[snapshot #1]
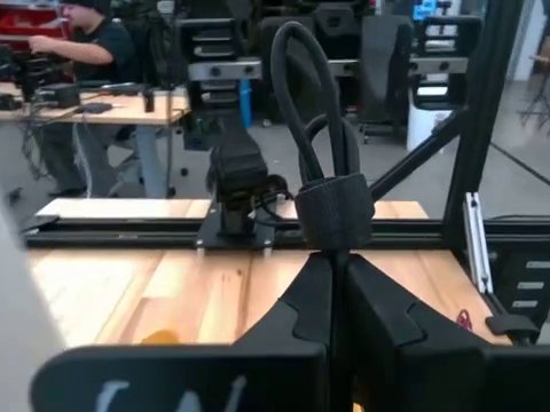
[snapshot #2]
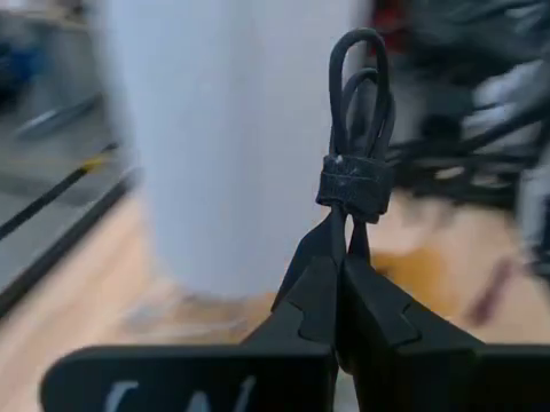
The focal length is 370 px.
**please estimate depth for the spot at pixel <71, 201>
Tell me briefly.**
I'd say 6.6 ft.

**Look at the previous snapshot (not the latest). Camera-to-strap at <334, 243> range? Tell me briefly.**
Around 0.3 ft.

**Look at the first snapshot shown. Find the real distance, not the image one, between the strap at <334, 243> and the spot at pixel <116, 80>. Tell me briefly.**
~8.0 ft

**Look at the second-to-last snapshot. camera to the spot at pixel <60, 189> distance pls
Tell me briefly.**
Its depth is about 8.2 ft.

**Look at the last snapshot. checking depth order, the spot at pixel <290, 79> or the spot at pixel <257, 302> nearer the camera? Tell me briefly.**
Looks like the spot at pixel <290, 79>.

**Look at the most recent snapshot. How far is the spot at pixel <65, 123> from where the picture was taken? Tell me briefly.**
Depth: 8.7 ft.

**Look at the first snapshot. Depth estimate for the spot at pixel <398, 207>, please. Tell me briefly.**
It's 2.4 ft away.

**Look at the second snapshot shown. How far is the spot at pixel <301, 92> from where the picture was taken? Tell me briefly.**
Approximately 0.7 ft.

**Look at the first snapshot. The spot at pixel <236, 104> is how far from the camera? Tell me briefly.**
Roughly 0.8 ft from the viewpoint.

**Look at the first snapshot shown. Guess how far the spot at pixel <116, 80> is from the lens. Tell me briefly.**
The camera is 7.3 ft from the spot at pixel <116, 80>.

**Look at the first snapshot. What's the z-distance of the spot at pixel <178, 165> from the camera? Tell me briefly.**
It's roughly 9.5 ft from the lens.

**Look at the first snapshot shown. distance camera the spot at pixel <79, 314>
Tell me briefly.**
The camera is 1.6 ft from the spot at pixel <79, 314>.

